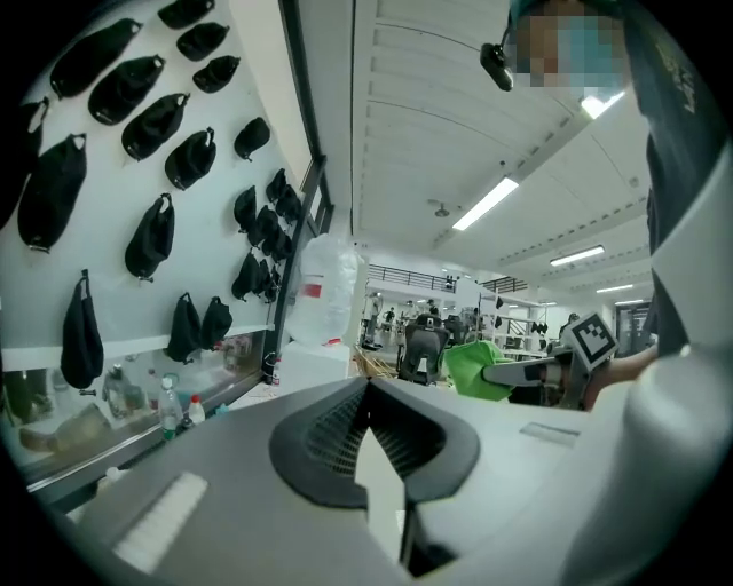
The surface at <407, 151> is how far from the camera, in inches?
around 63.5 inches
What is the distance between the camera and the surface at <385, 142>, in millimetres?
around 1545 millimetres
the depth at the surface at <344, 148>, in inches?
around 58.1 inches
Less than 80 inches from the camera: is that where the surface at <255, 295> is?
yes
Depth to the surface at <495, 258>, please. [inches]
around 143.8 inches
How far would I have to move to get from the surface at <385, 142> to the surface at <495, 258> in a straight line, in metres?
around 3.761 metres
